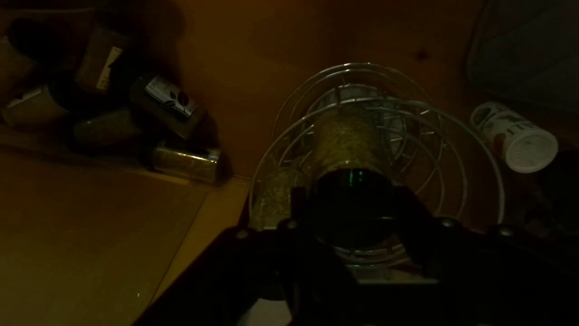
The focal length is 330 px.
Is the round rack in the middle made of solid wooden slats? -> No, it's made of shiny metal wire.
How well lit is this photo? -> Very dimly; most of it is dark.
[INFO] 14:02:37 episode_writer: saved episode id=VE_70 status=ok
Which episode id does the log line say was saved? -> VE_70
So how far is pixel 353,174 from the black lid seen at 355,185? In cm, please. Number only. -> 0.6
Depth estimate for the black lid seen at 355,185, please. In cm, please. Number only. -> 16.1
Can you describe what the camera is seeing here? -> The camera looks down on a round metal wire rack holding jars, with the dark gripper reaching in from the bottom edge. More small jars lie grouped at the upper left, and a white-capped container is on the right. The surface underneath is brownish, and the whole scene is dark.
